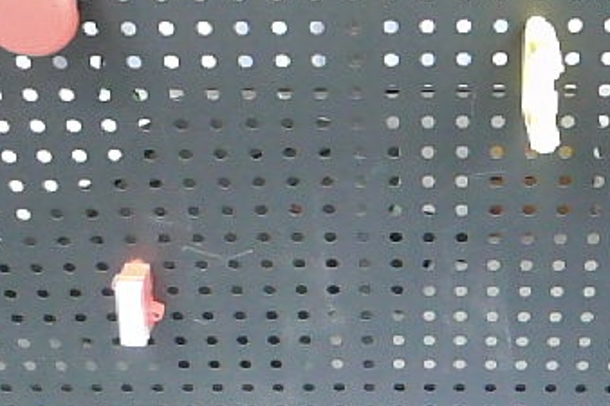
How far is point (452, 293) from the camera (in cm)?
44.0
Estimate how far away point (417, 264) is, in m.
0.434
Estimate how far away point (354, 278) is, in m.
0.437
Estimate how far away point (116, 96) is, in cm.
39.2
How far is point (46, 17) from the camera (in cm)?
35.2
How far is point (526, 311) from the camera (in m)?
0.445
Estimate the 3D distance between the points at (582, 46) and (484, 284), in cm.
13.2
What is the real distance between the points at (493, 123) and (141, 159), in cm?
16.2
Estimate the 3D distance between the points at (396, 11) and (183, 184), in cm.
13.1
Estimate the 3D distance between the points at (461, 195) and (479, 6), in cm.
9.5
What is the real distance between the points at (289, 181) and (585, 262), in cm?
14.8
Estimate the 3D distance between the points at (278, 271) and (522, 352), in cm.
13.2
